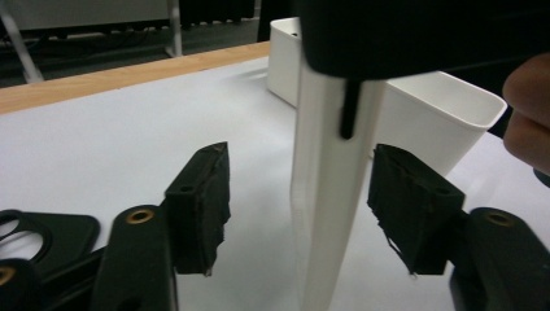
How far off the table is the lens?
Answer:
0.208 m
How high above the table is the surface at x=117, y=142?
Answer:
0.000 m
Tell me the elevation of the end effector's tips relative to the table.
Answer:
0.130 m
